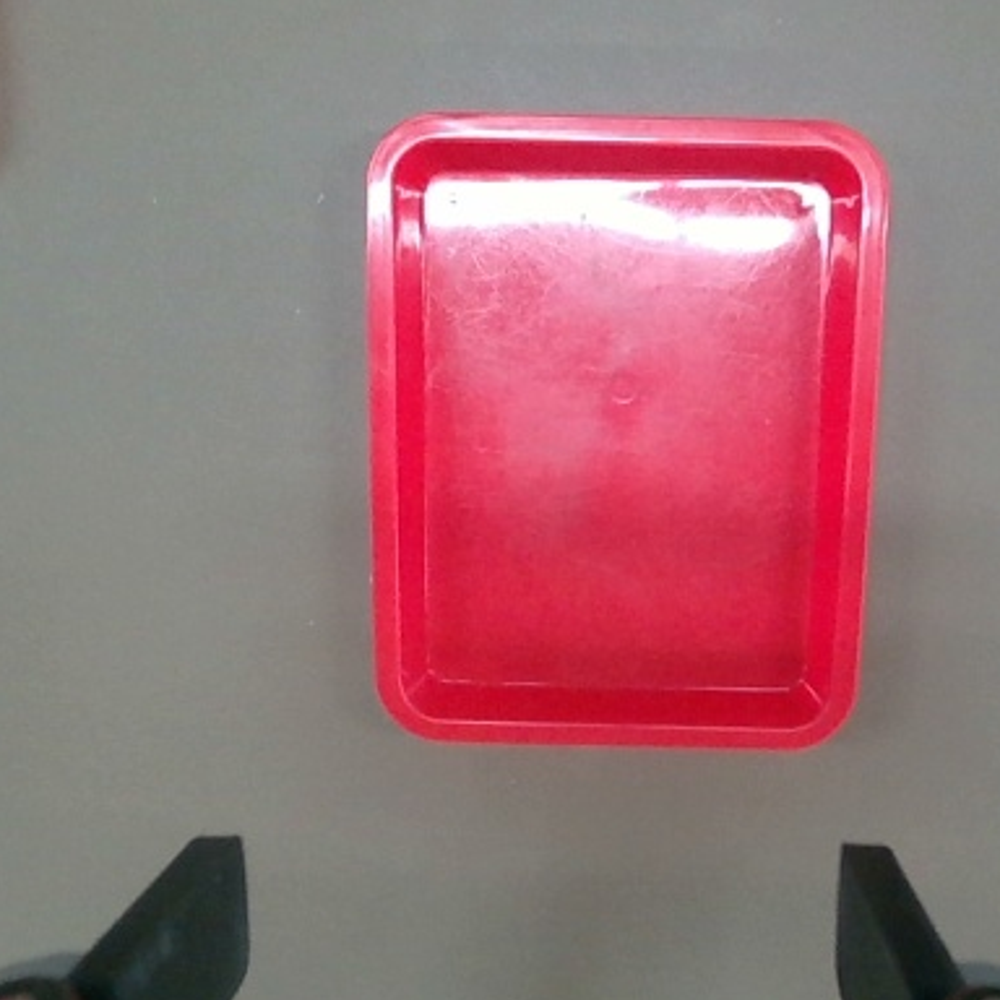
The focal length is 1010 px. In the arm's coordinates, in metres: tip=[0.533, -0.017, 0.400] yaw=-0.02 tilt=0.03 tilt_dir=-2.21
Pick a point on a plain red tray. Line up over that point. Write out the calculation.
Plain red tray: pixel (626, 311)
Spot straight below the gripper: (606, 502)
Gap right in the image ≈ 0.013 m
Gap up in the image ≈ 0.105 m
Image right, in the arm's axes = (cos(yaw), sin(yaw)) = (cos(-0.02), sin(-0.02)) = (1.000, -0.020)
Image up, in the arm's axes = (-sin(yaw), cos(yaw)) = (0.020, 1.000)
Move = gap right · image right + gap up · image up = 0.013 · (1.000, -0.020) + 0.105 · (0.020, 1.000) = (0.015, 0.105) m
New position = tip + move = (0.533, -0.017) + (0.015, 0.105) = (0.548, 0.088) m
Distance to move = √(0.015² + 0.105²) = 0.106 m
Lined up before the move (within 0.02 m)? 0.106 ≥ 0.02, so no
